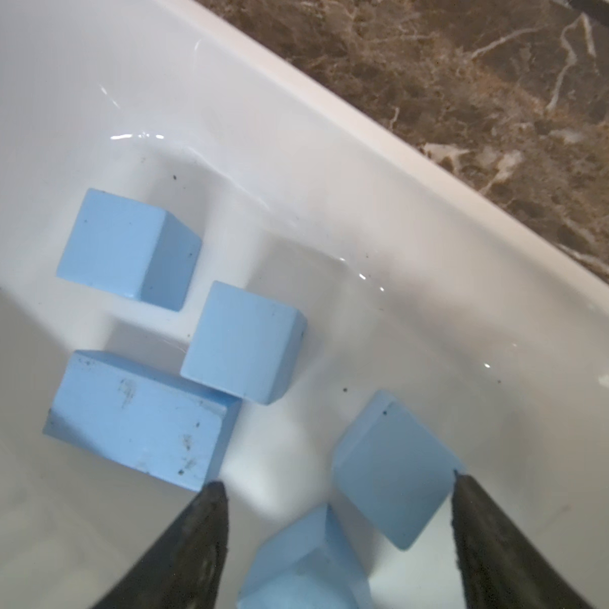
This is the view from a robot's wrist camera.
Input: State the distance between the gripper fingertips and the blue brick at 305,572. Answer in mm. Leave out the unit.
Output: 25
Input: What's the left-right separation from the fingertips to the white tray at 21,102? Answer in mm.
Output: left: 122
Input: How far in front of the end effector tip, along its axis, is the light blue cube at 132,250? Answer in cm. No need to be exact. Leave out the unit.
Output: 5
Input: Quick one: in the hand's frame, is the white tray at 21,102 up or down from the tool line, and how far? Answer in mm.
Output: up: 93
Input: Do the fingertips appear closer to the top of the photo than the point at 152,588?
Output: yes
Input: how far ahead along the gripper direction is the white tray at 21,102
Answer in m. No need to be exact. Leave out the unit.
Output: 0.08
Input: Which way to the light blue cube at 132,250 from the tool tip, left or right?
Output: left
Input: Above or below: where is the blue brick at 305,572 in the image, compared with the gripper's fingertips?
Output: below
